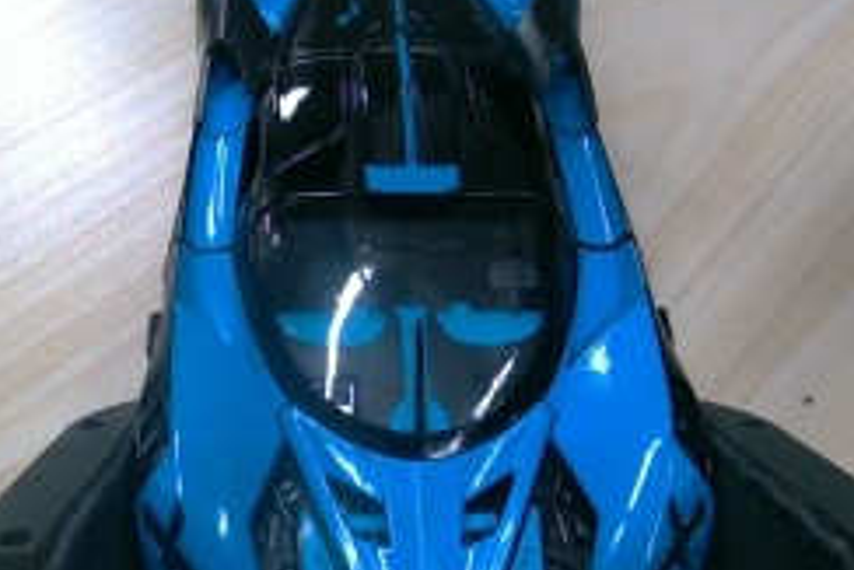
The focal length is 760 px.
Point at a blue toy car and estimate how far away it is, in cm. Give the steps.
Position in the image: (425, 508)
Edges: (148, 381), (684, 381)
Size in pixels = 684 − 148 = 536 px
Physical size ≈ 5.9 cm
Distance from the camera = focal length × physical size ÷ size in pixels = 760 × 5.9 ÷ 536 = 8.4 cm
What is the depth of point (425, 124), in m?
0.089
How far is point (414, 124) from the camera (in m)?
0.089
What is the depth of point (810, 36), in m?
0.165
